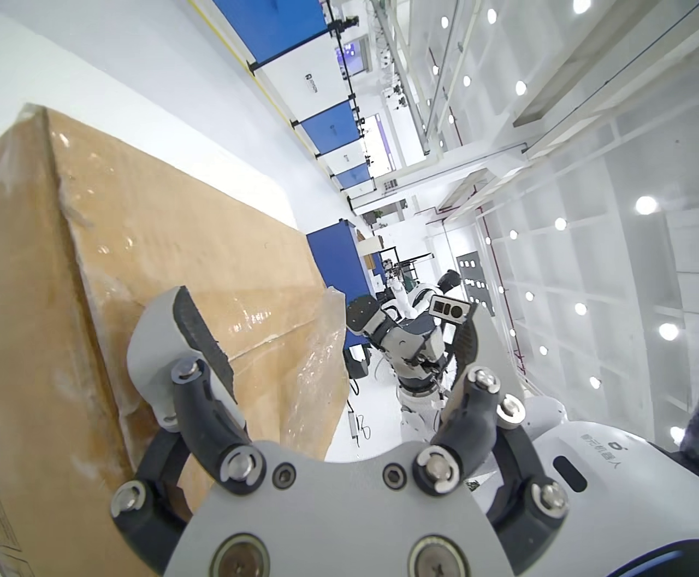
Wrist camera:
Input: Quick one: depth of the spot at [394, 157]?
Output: The scene depth at the spot at [394, 157] is 6.38 m.
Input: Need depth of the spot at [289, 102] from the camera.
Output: Measured from the camera, the spot at [289, 102] is 3.74 m away.
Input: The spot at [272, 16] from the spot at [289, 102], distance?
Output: A straight line from the spot at [272, 16] to the spot at [289, 102] would be 1.26 m long.
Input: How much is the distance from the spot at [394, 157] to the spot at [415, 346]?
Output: The segment joining the spot at [394, 157] and the spot at [415, 346] has a length of 7.08 m.
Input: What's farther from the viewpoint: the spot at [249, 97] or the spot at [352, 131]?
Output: Between the spot at [249, 97] and the spot at [352, 131], the object deeper in the scene is the spot at [352, 131].
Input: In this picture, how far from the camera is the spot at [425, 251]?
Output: Relative to the camera, the spot at [425, 251] sits at a depth of 7.33 m.
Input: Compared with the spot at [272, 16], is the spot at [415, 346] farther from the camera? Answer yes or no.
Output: No
